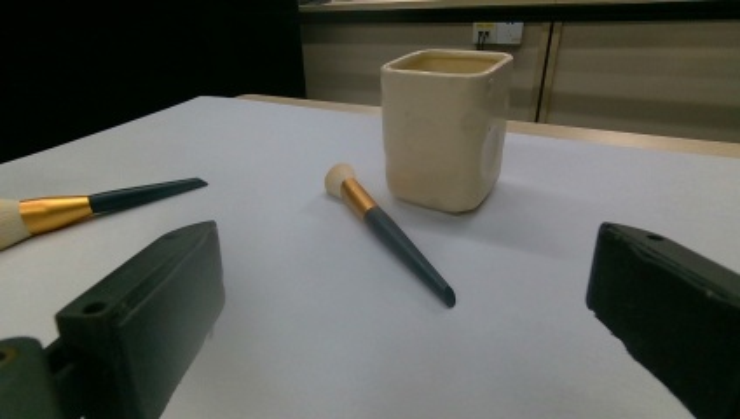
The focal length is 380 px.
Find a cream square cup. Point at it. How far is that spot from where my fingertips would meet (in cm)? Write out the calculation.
Where the fingertips would meet: pixel (399, 237), depth: about 11.2 cm
Cream square cup: pixel (445, 126), depth: about 25.8 cm
Ahead = object depth - fingertip depth = 25.8 - 11.2 = 14.6 cm
Right of the fingertips: about 4.4 cm
Down from the fingertips: about -6.5 cm
Distance = sqrt(ahead^2 + right^2 + down^2) = sqrt(14.6^2 + 4.4^2 + (-6.5)^2) = 16.6 cm
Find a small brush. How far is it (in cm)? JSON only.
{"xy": [390, 231], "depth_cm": 26.5}
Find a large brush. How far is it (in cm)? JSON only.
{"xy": [86, 205], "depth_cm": 32.4}
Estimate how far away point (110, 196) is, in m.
0.334
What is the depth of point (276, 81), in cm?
142.9
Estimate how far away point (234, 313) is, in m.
0.227
